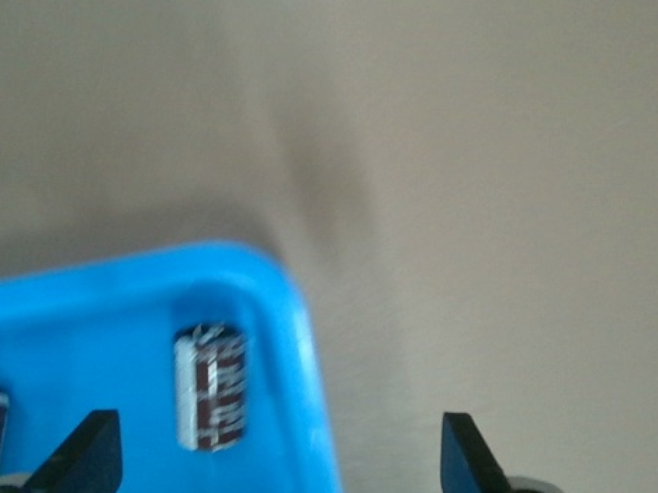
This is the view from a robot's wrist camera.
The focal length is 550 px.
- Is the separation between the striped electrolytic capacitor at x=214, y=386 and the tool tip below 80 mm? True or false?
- true
